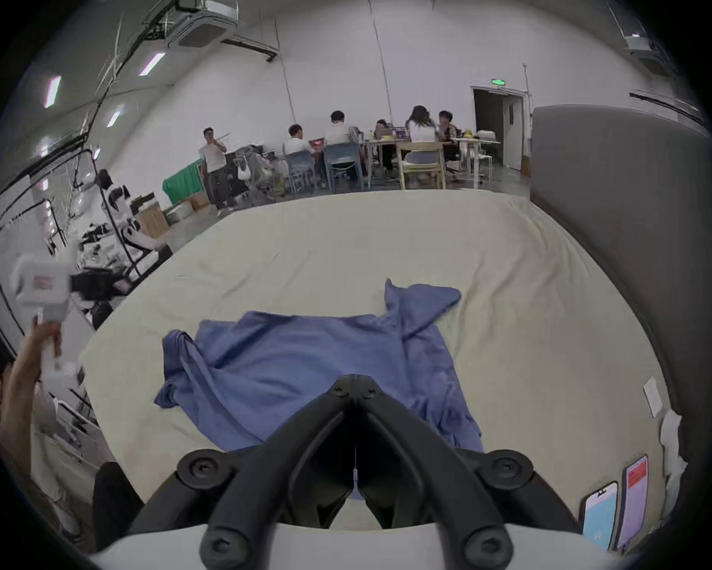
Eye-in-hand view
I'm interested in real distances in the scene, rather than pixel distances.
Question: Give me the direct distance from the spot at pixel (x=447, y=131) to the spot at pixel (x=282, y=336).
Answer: 3673mm

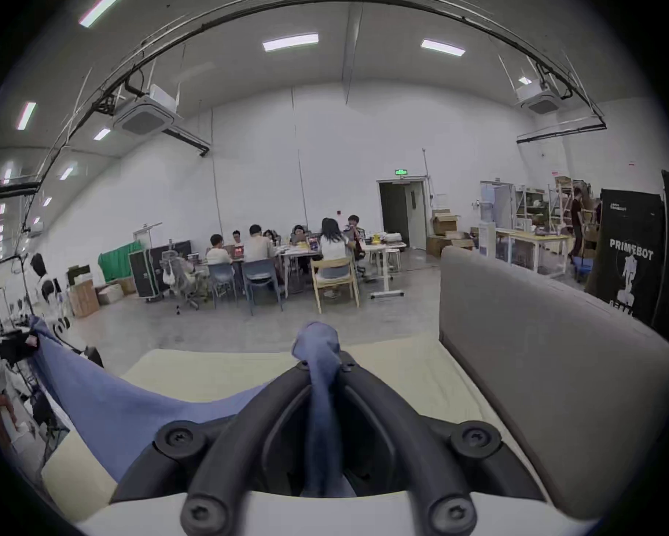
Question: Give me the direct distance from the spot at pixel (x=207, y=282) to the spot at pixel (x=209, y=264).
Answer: 1141mm

